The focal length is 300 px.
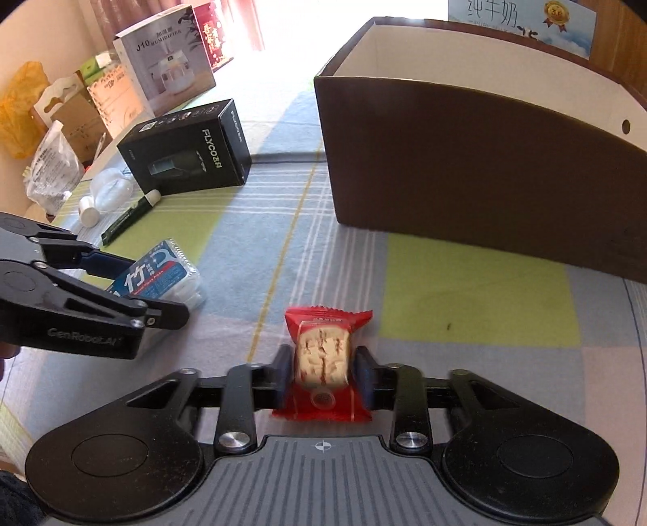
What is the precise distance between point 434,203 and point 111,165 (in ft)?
1.498

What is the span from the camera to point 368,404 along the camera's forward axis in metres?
0.094

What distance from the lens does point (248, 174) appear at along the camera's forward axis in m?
0.285

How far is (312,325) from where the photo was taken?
0.139 meters

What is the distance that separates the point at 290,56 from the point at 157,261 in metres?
0.544

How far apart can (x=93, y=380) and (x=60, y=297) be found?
12.9 centimetres

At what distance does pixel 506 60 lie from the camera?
0.758ft

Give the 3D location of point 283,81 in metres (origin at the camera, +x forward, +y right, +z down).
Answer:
(0.410, -0.060, -0.322)

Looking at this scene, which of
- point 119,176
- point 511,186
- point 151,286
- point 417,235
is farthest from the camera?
point 119,176

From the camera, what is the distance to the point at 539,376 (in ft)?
0.471

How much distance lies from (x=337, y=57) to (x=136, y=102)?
4.261ft

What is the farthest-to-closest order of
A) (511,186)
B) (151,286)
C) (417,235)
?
(417,235), (151,286), (511,186)

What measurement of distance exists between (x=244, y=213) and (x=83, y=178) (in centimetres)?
36.5

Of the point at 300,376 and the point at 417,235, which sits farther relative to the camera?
the point at 417,235

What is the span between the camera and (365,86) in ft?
0.415

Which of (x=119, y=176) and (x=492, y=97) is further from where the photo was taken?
(x=119, y=176)

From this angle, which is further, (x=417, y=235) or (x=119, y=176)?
(x=119, y=176)

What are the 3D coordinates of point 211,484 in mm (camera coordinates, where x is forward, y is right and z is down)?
(43, -20, 37)

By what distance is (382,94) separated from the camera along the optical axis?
0.420 ft

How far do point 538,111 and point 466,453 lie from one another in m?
0.149

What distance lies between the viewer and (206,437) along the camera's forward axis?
138mm

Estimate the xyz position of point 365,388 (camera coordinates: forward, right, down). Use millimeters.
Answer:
(96, 15, 36)

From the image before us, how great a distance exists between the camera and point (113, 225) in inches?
10.35
